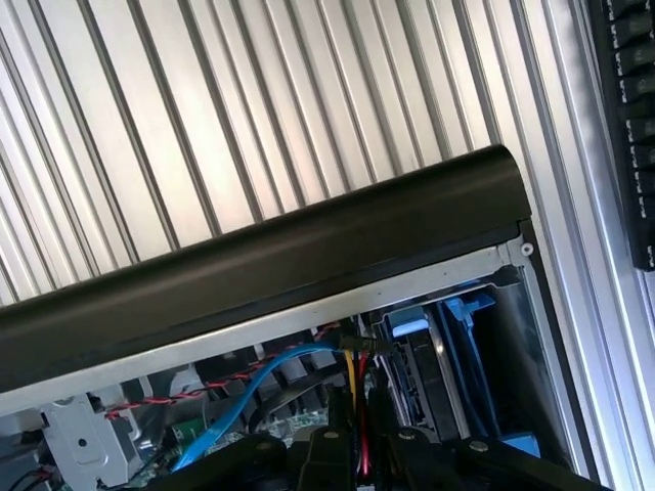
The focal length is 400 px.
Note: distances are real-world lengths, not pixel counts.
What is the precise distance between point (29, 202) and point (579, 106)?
46.7cm

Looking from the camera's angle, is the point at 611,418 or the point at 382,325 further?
the point at 611,418

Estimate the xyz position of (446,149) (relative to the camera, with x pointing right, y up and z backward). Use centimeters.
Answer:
(9.6, 8.0, -32.0)

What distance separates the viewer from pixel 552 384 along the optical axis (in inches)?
6.84

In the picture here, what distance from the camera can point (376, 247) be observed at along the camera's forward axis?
0.535ft

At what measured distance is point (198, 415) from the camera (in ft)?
1.164

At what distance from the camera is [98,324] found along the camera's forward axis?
0.179 metres

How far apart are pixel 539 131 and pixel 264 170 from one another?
22.1cm

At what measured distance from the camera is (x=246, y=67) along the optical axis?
1.056 ft

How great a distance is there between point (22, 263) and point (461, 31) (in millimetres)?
427

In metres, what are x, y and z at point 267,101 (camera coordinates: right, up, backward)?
(-0.048, 0.120, -0.325)

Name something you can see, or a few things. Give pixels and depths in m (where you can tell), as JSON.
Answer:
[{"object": "blue carrier", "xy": [449, 344]}, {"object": "keyboard", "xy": [635, 113], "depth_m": 0.281}]

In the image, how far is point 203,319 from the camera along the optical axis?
0.568 ft

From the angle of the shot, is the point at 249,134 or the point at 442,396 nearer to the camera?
the point at 442,396

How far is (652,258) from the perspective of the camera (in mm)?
296

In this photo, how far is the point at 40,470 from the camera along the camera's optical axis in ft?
1.116

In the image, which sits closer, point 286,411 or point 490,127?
point 286,411

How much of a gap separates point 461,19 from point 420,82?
0.054 meters
